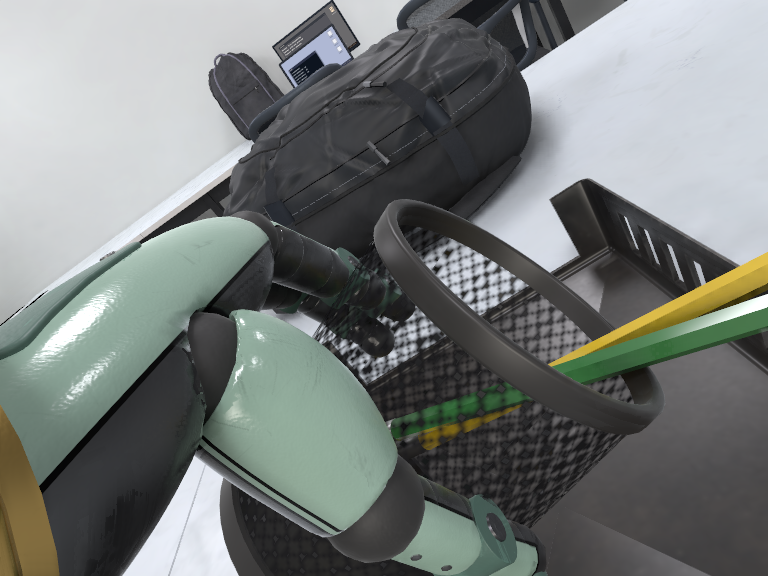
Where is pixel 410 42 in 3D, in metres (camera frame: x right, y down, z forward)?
(0.030, -0.275, 0.581)

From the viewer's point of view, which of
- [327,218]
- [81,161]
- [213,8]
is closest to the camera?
[327,218]

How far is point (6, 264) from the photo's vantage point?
334.1 cm

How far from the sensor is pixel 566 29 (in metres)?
2.18

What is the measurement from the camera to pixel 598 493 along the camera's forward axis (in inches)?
10.08

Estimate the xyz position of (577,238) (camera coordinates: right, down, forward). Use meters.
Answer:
(0.143, -0.037, 0.384)

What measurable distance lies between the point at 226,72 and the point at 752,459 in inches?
112.55

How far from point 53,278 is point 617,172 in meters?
3.78

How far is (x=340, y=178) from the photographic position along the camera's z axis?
1.948 ft

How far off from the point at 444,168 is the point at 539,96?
0.26 metres

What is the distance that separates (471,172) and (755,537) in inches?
17.31

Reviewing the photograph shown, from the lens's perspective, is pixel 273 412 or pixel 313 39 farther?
pixel 313 39

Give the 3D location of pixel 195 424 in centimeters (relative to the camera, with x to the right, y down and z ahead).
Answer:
(-2.5, 1.8, 6.9)

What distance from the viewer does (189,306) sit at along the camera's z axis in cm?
7.8

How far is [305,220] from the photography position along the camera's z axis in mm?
630

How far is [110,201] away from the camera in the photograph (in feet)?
10.37

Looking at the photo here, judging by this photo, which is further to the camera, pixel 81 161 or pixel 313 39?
pixel 81 161

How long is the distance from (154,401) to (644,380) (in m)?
0.12

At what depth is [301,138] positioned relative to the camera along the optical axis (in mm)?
603

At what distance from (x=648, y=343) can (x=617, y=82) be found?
593mm

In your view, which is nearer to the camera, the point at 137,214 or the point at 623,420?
the point at 623,420

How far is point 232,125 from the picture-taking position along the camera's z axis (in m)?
2.97

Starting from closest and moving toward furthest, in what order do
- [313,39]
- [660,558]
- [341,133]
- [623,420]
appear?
[623,420]
[660,558]
[341,133]
[313,39]
